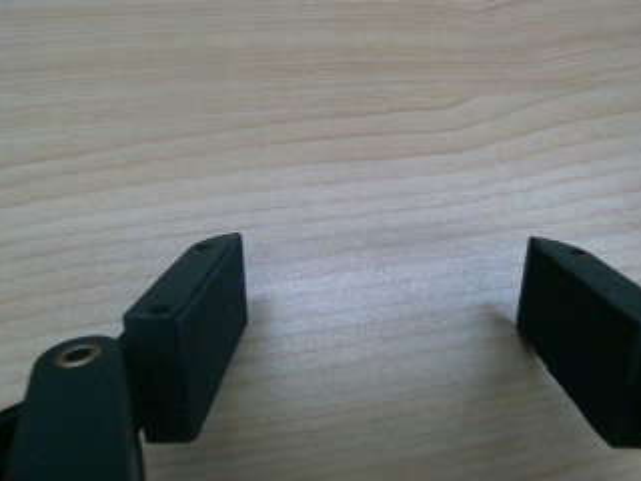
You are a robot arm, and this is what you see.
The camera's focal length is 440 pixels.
A string stretched from the surface at (x=325, y=427) to the surface at (x=5, y=143) would measure 13.0 cm.
When the surface at (x=345, y=457) and the surface at (x=189, y=45) are compared by camera distance, the farther is the surface at (x=189, y=45).
The surface at (x=189, y=45) lies at a distance from the surface at (x=179, y=67) of about 1.2 cm.
Looking at the surface at (x=515, y=359) and the surface at (x=5, y=143), the one further back is the surface at (x=5, y=143).
The surface at (x=5, y=241) sits 12.3 cm from the camera.
From the camera's viewpoint, the closer of the surface at (x=179, y=67) and the surface at (x=325, y=427) is the surface at (x=325, y=427).
